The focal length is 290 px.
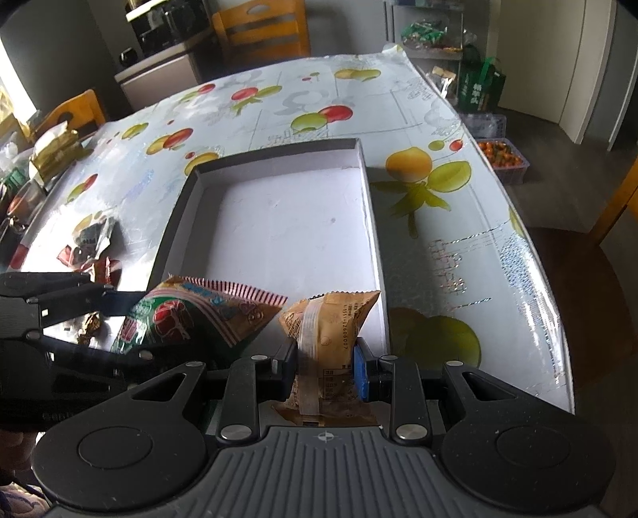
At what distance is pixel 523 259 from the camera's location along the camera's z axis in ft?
0.632

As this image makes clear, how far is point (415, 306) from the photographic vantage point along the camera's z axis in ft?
0.731

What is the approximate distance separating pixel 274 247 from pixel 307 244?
3.1 centimetres

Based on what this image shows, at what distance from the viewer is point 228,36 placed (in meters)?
1.012

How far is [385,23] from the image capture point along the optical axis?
102.0 cm

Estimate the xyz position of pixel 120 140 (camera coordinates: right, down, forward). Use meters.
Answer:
(-0.482, -0.313, 0.523)

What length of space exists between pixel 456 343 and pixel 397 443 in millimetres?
168

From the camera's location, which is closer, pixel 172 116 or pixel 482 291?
pixel 482 291

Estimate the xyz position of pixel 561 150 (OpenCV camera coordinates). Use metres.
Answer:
(1.570, -0.817, 1.380)

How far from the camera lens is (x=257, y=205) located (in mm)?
304

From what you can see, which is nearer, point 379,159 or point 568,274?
point 379,159

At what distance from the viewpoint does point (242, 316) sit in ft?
0.596

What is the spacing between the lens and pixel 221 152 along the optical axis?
1.263 ft

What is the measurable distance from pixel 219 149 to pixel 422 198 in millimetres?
297

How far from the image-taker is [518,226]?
0.203 metres

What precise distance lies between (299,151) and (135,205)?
0.841 feet

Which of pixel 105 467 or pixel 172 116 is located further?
pixel 172 116

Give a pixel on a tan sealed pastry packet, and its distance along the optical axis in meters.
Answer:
(326, 346), 0.134 meters
